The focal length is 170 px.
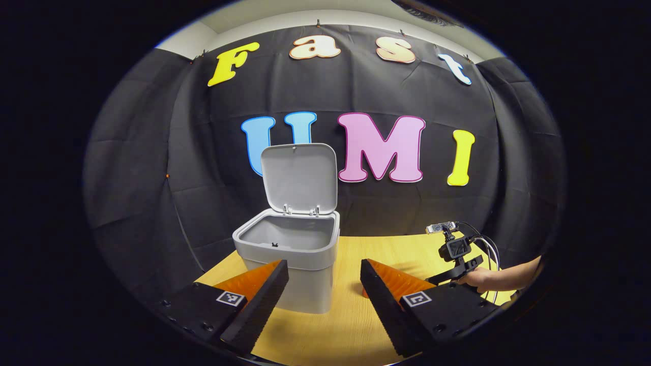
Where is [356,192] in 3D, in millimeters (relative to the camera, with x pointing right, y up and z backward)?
(132, -23, -689)

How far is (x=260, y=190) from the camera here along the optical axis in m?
0.717

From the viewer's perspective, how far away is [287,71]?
0.512 metres

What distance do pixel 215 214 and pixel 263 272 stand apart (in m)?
0.869

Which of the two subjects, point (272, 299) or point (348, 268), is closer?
point (272, 299)

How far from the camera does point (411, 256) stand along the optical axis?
0.577 meters

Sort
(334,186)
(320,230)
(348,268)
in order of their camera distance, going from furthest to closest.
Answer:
(348,268) > (320,230) > (334,186)

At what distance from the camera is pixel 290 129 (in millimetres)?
604

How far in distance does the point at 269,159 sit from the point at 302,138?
0.262 meters

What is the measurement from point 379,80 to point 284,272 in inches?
28.87

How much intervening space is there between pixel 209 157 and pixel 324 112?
61.2cm

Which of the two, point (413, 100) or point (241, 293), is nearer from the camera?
point (241, 293)

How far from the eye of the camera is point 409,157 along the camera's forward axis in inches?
23.38

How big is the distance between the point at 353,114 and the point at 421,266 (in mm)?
738

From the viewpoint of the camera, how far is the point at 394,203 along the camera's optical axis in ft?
2.256

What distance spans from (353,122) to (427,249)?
0.717 meters

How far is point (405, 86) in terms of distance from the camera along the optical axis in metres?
0.490

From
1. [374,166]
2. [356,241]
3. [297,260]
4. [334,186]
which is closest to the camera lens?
[297,260]

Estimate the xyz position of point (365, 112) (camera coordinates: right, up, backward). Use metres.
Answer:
(0.152, 0.331, -0.555)

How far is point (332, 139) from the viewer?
2.007ft

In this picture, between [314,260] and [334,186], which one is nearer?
[314,260]

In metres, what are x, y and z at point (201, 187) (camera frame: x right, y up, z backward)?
(-0.657, -0.001, -0.675)

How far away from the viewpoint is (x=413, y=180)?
63.0 cm
